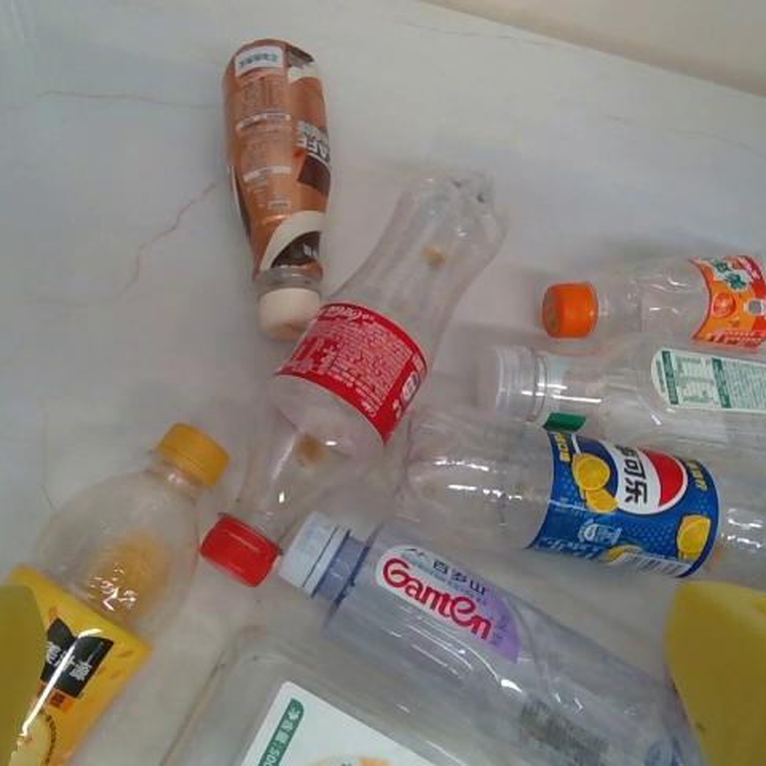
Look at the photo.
so is the orange-capped bottle at (694,300) left of the tool tip or what
Yes or no?
=> no
How far ahead of your fingertips is the orange-capped bottle at (694,300), counting only the way the gripper faces, in inches?
=> 9.6 in
gripper pushed 3 in where it points... still short of the red-labelled bottle at (351,359)? Yes or no?
=> yes
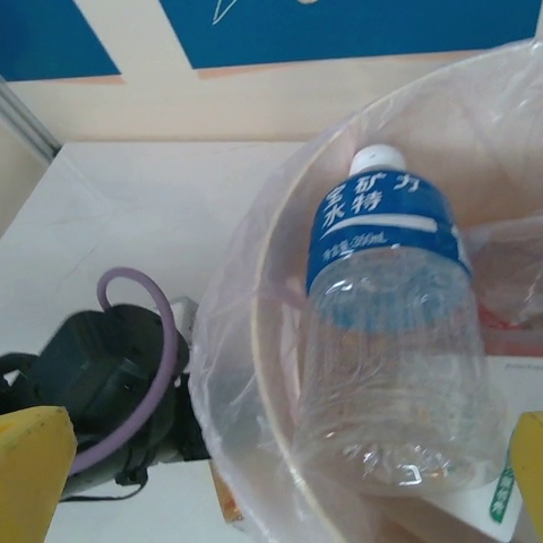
so is the blue label at (387,226) left of the tool tip or what
Yes or no?
=> no
How far ahead of your fingertips is the blue label at (387,226), counting only the way the gripper faces, in inches?
=> 3.6 in
gripper pushed 3.8 in where it points... still short of the thin plastic liner at (225,373)? Yes or no?
=> no
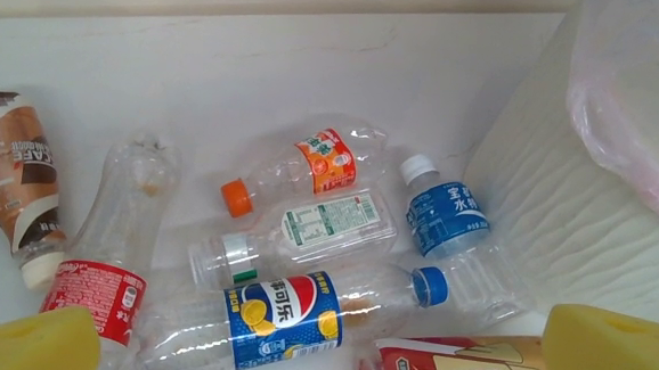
so is the loose bottles at (290,317) left of the tool tip or what
Yes or no?
=> yes
How far ahead of your fingertips is the loose bottles at (290,317), counting only the way the gripper faces, in inches?
=> 6.3 in
